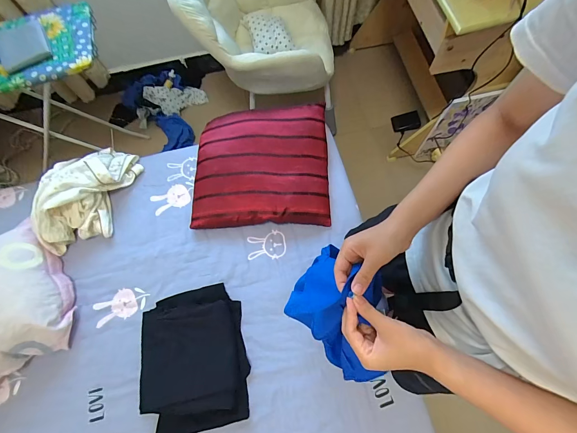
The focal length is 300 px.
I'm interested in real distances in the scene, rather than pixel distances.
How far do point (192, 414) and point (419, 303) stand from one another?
2.072ft

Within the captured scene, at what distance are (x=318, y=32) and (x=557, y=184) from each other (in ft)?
4.158

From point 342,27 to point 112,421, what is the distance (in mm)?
1832

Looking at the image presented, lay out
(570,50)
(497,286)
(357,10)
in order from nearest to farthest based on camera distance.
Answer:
(570,50)
(497,286)
(357,10)

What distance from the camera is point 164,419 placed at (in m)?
0.720

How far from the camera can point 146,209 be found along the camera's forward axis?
962 mm

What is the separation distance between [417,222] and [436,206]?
31 millimetres

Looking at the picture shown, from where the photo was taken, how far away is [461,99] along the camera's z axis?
111.2 cm

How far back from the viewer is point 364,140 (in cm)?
165.0

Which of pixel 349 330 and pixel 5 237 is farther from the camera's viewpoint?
pixel 5 237

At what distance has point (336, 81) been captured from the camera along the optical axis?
177.6 cm

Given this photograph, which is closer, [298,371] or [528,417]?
[528,417]

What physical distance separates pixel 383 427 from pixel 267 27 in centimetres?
134.5

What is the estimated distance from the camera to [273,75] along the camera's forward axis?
1.078m

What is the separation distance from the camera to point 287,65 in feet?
3.438

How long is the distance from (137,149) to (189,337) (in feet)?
3.592

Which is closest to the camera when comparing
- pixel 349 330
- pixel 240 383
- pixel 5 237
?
pixel 349 330

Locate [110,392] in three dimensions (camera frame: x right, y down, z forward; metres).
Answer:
(-0.479, 0.475, 0.799)

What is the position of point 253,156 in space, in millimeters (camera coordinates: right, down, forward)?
(-111, -191, 939)

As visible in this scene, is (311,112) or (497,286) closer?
(497,286)

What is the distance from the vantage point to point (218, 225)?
91.2 centimetres

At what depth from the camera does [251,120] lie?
987mm

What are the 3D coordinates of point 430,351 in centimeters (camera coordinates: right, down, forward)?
(15.9, 15.1, 33.1)
